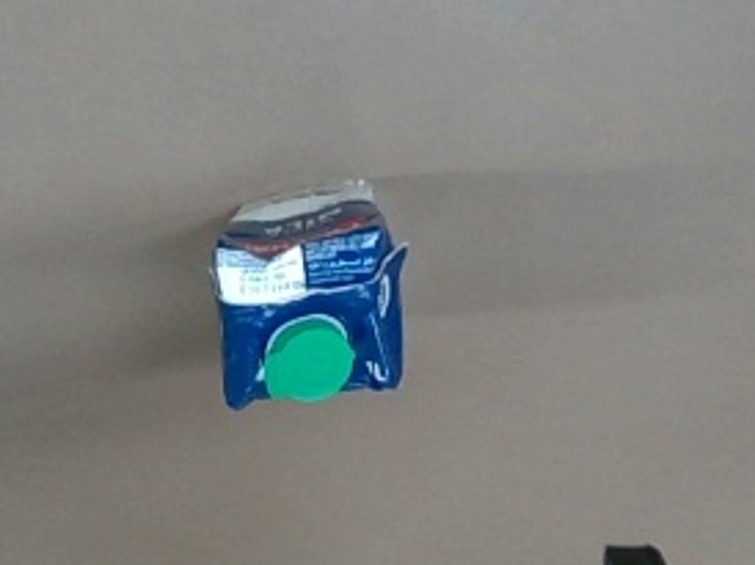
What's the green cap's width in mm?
33 mm

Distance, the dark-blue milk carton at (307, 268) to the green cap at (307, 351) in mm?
31 mm

